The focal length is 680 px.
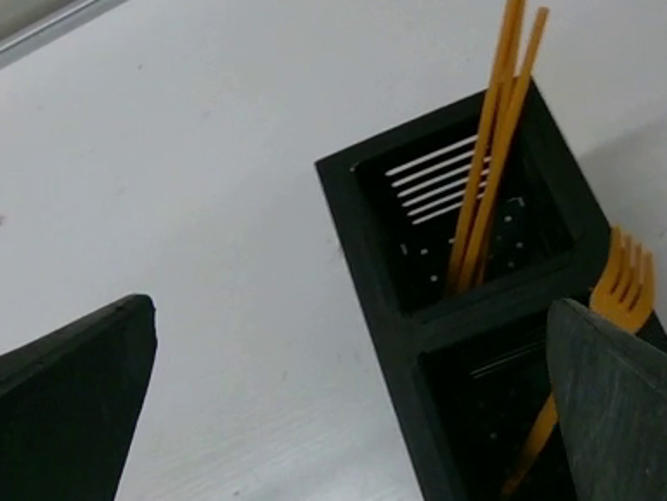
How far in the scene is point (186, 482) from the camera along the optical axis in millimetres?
417

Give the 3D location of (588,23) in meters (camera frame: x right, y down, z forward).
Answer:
(0.171, -0.152, 0.440)

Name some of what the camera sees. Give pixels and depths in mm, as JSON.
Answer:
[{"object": "fork", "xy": [610, 300], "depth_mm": 250}, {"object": "black caddy", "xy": [496, 387], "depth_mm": 360}]

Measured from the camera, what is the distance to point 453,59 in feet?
1.514

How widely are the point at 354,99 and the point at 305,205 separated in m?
0.084

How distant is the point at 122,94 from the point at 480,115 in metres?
0.339

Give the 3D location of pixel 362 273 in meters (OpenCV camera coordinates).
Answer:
(0.013, 0.009, 0.290)

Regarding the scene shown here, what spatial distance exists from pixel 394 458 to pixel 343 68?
0.882 ft

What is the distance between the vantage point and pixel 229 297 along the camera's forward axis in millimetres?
450

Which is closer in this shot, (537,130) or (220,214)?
(537,130)

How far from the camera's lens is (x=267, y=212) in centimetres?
46.3

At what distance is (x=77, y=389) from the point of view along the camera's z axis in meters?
0.114

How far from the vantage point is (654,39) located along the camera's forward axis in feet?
1.386

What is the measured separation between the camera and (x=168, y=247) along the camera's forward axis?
0.477m

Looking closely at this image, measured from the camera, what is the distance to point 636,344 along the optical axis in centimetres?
11.1

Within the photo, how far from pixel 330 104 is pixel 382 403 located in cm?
21.0

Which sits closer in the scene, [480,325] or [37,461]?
[37,461]

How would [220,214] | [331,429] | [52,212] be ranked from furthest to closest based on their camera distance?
[52,212] → [220,214] → [331,429]
